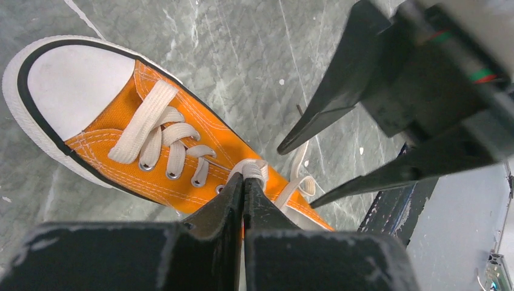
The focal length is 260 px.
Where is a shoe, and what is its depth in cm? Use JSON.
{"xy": [114, 118], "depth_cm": 14.8}
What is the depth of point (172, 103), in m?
0.176
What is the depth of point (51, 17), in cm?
16.8
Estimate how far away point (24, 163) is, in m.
0.160
